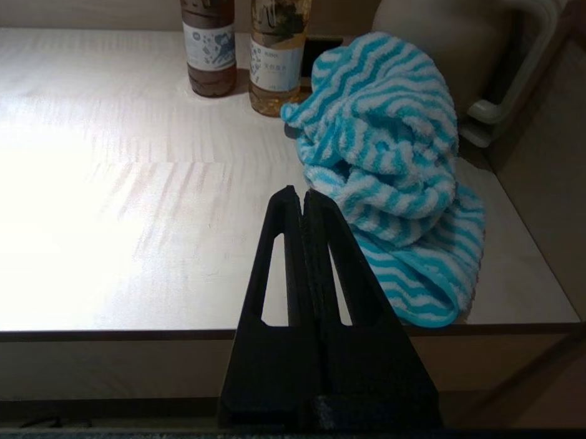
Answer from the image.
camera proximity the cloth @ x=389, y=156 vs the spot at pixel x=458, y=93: The cloth @ x=389, y=156
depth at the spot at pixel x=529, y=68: 14.7 inches
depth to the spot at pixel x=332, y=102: 16.9 inches
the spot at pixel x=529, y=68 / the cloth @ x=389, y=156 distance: 6.5 inches
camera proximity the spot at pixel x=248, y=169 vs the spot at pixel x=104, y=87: The spot at pixel x=248, y=169
